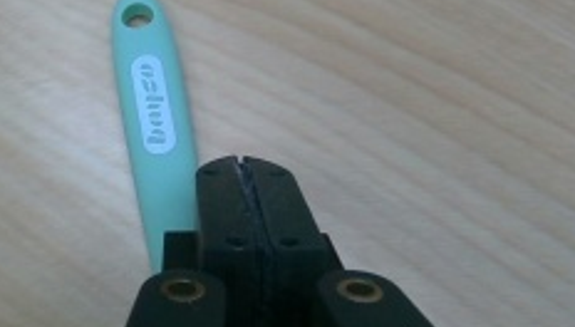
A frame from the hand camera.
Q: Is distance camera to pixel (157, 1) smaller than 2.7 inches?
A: nope
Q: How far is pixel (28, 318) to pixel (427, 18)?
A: 5 inches
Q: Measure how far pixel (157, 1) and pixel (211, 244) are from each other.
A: 3 inches
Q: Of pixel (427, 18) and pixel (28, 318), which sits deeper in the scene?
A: pixel (427, 18)
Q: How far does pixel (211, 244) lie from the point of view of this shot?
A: 3 inches
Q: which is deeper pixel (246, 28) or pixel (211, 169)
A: pixel (246, 28)
